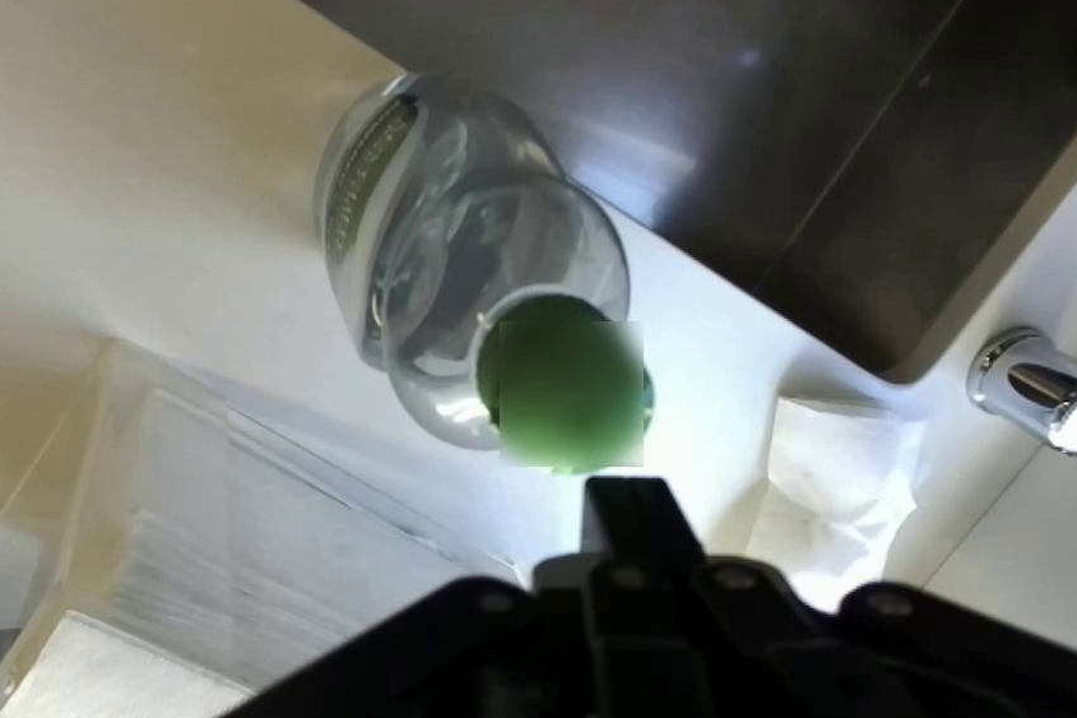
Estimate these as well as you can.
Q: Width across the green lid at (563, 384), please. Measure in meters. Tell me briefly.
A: 0.032m wide.
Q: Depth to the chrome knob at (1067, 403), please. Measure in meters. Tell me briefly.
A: Estimated at 0.432m.
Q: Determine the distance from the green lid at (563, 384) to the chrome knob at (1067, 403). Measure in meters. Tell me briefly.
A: The distance is about 0.371m.
